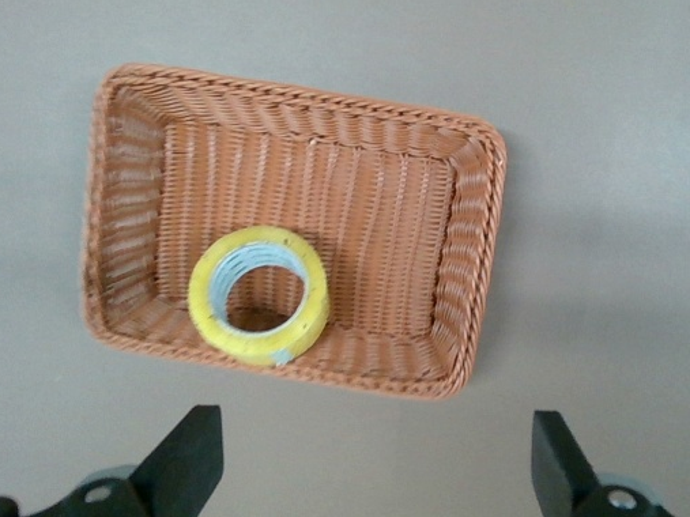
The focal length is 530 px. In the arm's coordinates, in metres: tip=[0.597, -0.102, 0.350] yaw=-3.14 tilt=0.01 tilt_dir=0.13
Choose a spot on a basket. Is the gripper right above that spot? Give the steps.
Basket: pixel (393, 193)
Spot straight below the gripper: (405, 272)
Error right in the image ≈ -0.010 m
Error up in the image ≈ 0.075 m
Image right, in the arm's axes = (cos(yaw), sin(yaw)) = (cos(-3.14), sin(-3.14)) = (-1.000, -0.002)
Image up, in the arm's axes = (-sin(yaw), cos(yaw)) = (0.002, -1.000)
Move = error right × image right + error up × image up = -0.010 × (-1.000, -0.002) + 0.075 × (0.002, -1.000) = (0.010, -0.075) m
Target = tip + move = (0.597, -0.102) + (0.010, -0.075) = (0.607, -0.177) m
Distance to move = √(0.010² + (-0.075)²) = 0.076 m
Lined up (within 0.02 m)? 0.076 ≥ 0.02, so no
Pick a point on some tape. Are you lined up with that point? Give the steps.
Tape: pixel (260, 294)
Spot straight below the gripper: (405, 272)
Error right in the image ≈ -0.142 m
Error up in the image ≈ -0.020 m
Image right, in the arm's axes = (cos(yaw), sin(yaw)) = (cos(-3.14), sin(-3.14)) = (-1.000, -0.002)
Image up, in the arm's axes = (-sin(yaw), cos(yaw)) = (0.002, -1.000)
Move = error right × image right + error up × image up = -0.142 × (-1.000, -0.002) + (-0.020) × (0.002, -1.000) = (0.142, 0.020) m
Target = tip + move = (0.597, -0.102) + (0.142, 0.020) = (0.739, -0.082) m
Distance to move = √(0.142² + 0.020²) = 0.143 m
Lined up (within 0.02 m)? 0.143 ≥ 0.02, so no
